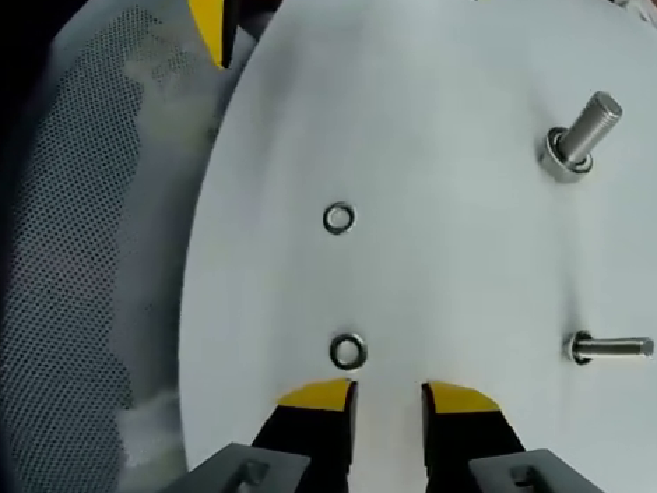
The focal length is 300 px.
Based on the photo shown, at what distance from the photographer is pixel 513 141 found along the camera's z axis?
15.5cm

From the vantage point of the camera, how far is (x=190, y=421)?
0.493ft

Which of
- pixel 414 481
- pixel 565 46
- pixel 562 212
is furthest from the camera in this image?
pixel 565 46

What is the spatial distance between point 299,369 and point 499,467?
0.379 ft

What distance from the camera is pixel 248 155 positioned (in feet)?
0.63

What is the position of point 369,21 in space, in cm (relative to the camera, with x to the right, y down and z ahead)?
(2.8, -21.1, 21.8)

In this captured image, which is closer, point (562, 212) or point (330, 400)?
point (330, 400)

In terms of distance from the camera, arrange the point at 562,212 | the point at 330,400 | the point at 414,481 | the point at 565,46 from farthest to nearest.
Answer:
the point at 565,46
the point at 562,212
the point at 414,481
the point at 330,400

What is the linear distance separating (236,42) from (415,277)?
0.27 m

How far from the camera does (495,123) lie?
0.16 meters

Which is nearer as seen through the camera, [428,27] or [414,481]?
[414,481]

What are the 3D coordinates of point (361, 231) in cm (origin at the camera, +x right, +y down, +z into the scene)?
(1.8, -0.8, 15.9)

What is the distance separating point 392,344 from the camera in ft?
0.46

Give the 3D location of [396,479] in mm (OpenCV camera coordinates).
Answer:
(30, 123, 117)

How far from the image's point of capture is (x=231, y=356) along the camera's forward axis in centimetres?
15.6

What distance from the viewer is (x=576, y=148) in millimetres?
117

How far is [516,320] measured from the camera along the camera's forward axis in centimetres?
12.8

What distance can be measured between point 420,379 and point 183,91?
0.858ft

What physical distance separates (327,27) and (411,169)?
0.18m

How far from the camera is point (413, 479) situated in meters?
0.12

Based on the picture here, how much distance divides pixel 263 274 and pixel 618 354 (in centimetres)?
18.6

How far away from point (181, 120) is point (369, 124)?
14.8 cm

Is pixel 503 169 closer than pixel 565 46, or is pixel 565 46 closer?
pixel 503 169
